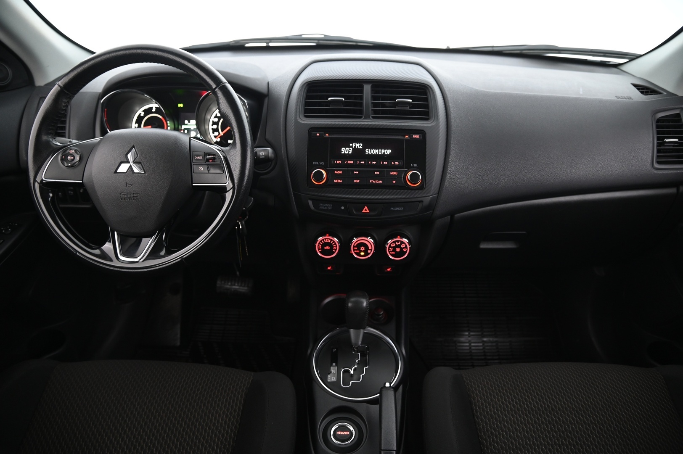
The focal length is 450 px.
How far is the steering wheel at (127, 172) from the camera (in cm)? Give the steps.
Edge pixels: (137, 44), (137, 272)
True size ≈ 37.6 cm
Apparent size = 272 − 44 = 228 px
Distance from the camera = focal length × true size ÷ apparent size = 450 × 37.6 ÷ 228 = 74.2 cm
